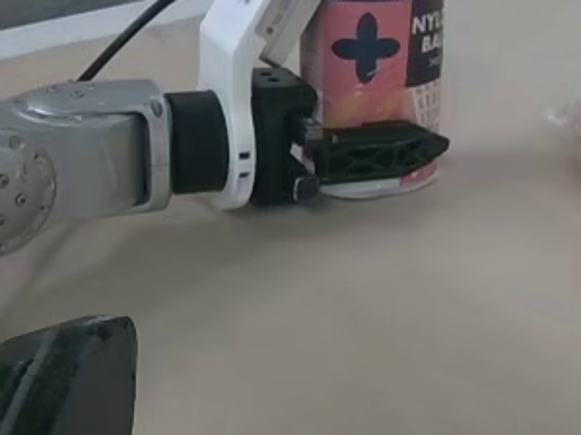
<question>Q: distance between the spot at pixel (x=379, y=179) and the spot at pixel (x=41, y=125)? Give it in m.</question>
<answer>0.155m</answer>
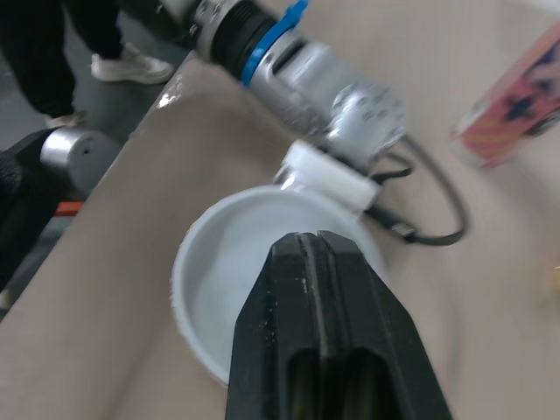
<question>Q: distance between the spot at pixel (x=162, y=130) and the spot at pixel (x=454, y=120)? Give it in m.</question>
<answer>0.296m</answer>
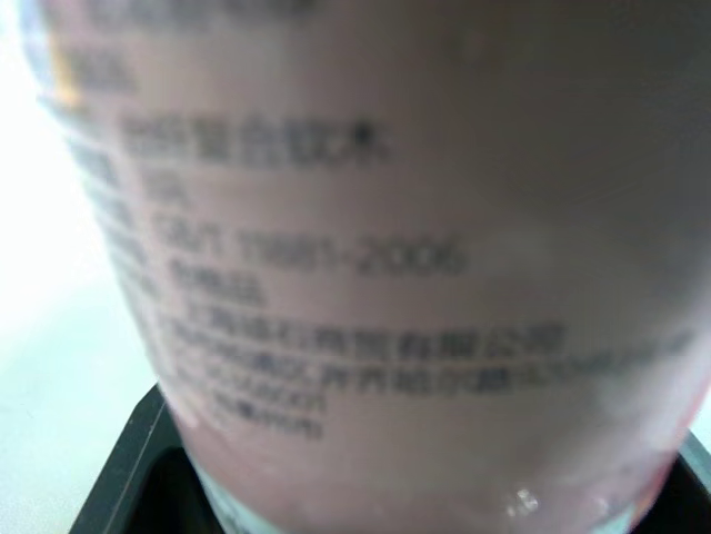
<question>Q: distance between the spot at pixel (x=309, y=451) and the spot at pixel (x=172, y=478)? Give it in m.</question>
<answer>0.026m</answer>
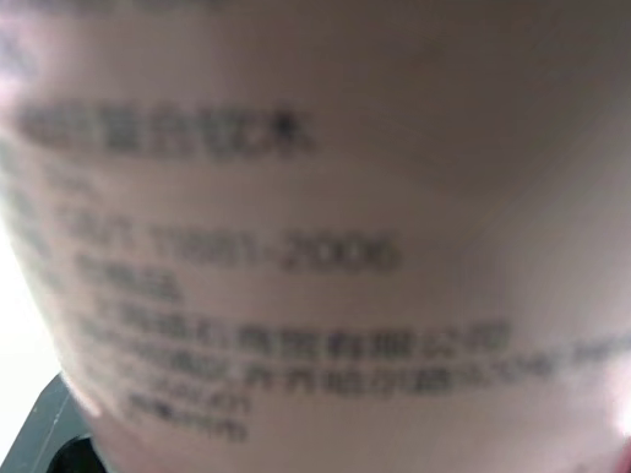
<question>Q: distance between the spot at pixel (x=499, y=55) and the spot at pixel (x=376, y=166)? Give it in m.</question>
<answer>0.016m</answer>
